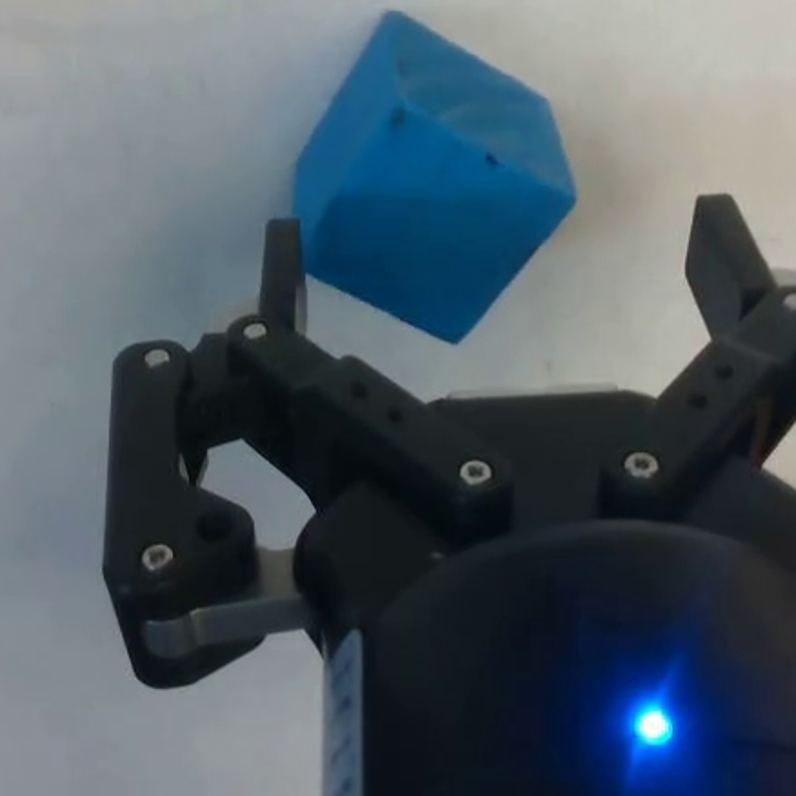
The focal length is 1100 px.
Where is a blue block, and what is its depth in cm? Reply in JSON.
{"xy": [433, 168], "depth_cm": 24.1}
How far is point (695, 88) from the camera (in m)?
0.285
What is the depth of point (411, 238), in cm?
25.4
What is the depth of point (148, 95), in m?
0.287
